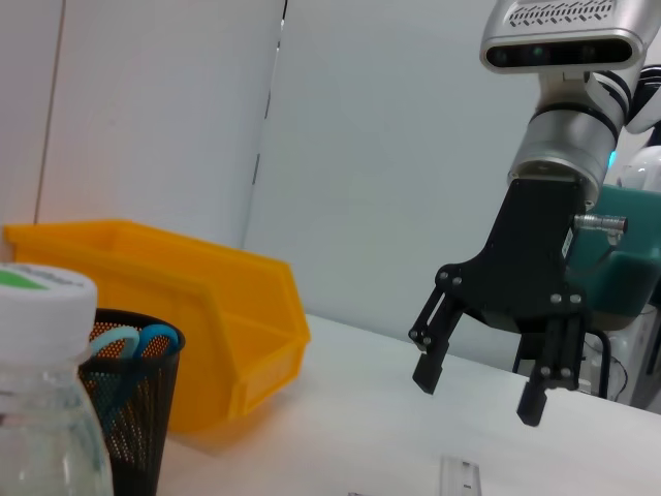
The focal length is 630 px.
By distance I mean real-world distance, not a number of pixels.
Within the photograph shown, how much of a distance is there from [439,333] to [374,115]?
19.32 inches

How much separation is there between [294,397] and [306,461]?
0.12 meters

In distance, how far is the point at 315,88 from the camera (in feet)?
2.82

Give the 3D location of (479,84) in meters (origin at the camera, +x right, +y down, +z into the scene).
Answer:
(0.196, -0.209, 0.796)

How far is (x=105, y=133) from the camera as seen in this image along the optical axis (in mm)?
578

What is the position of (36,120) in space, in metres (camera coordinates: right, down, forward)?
(-0.224, -0.102, 0.496)

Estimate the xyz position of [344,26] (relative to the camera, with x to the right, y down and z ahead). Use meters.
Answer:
(0.027, -0.297, 0.839)

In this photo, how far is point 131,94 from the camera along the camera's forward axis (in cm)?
59.7

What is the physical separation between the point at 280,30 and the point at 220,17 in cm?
16.7

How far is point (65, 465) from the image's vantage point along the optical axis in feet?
0.54

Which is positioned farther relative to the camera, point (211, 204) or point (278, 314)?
point (211, 204)

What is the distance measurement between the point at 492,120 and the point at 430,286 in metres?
0.23

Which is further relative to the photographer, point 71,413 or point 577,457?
point 577,457

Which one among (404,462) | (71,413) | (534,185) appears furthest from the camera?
(404,462)

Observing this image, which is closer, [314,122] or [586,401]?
[586,401]

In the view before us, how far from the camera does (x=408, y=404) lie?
622 mm

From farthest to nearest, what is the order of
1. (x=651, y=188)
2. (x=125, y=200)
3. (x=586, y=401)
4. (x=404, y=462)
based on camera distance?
(x=651, y=188), (x=586, y=401), (x=125, y=200), (x=404, y=462)

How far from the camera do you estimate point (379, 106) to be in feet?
2.75

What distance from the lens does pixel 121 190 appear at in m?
0.62

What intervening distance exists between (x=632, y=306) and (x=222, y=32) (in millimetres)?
1125

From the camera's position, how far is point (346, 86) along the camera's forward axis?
2.780 feet

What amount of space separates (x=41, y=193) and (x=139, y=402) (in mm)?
265

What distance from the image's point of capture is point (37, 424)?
0.528ft
